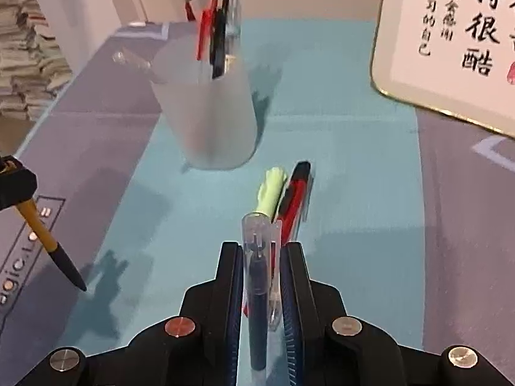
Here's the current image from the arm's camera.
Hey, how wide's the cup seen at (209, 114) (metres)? approximately 0.069 metres
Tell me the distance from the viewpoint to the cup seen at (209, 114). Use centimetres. approximately 27.9 centimetres
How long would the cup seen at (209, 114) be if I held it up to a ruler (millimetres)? approximately 116 millimetres
